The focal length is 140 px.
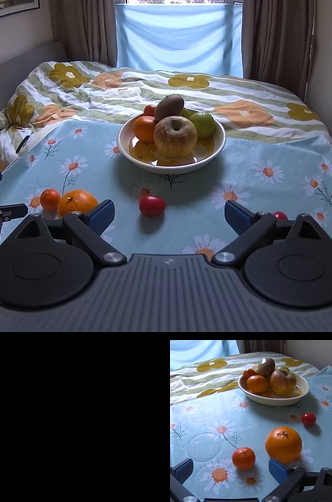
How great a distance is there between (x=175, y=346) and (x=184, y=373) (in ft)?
1.945

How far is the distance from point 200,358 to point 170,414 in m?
1.346

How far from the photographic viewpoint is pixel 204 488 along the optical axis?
7.23 inches

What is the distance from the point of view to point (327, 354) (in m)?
0.950

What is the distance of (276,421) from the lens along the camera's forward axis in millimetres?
295

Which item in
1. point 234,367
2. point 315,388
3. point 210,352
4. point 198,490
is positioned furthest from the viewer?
point 210,352

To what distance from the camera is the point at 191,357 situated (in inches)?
53.62

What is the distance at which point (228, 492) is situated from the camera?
18.1 cm

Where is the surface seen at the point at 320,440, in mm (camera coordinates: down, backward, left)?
(37, -250, -142)

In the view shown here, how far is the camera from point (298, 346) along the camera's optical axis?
123.6 centimetres

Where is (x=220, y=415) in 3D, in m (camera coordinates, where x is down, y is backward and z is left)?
(-0.014, -0.316, 0.071)

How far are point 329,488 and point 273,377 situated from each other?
11.68 inches

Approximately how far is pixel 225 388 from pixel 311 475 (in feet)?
2.253

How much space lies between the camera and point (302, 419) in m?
0.276

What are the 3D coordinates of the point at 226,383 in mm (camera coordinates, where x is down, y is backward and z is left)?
(-232, -830, 149)

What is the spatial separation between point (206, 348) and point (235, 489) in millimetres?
1589

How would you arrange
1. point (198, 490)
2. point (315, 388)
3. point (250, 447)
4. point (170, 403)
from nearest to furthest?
1. point (198, 490)
2. point (250, 447)
3. point (315, 388)
4. point (170, 403)

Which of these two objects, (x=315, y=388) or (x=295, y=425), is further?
(x=315, y=388)

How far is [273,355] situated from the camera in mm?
1288

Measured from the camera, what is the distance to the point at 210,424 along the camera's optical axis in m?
0.292

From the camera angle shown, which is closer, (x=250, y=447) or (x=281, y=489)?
(x=281, y=489)

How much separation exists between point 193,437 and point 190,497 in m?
0.225

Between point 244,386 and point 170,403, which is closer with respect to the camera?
point 244,386
